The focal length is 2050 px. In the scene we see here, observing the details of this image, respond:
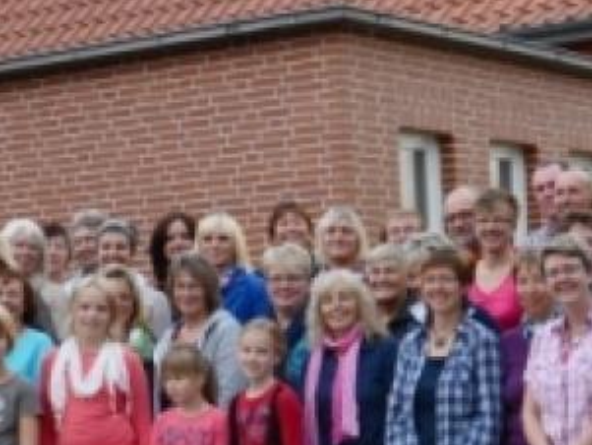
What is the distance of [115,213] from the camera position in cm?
1467

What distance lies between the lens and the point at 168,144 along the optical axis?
47.4ft

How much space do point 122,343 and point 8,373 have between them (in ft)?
1.77

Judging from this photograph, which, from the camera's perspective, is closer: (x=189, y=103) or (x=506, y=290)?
(x=506, y=290)

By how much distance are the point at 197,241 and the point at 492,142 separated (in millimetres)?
5395

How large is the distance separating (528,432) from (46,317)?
3078mm

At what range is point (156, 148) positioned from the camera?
572 inches

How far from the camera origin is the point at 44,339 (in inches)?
385

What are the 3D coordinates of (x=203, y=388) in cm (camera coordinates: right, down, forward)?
(-42, 75, 928)

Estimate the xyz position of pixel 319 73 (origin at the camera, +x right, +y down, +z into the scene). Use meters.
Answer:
(0.16, -0.98, 13.67)

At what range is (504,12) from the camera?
745 inches

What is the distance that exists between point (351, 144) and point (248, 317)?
12.5ft

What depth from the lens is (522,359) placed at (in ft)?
27.8

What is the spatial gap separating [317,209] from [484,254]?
4.68 m

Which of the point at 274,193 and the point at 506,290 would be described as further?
the point at 274,193

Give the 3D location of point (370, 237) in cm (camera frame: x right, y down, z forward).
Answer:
(49, 10, 1346)

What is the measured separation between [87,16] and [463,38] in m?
7.61

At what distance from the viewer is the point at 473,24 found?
62.5 ft

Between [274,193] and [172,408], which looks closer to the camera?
[172,408]

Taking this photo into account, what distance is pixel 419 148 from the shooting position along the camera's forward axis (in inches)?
582

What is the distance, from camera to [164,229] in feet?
35.4
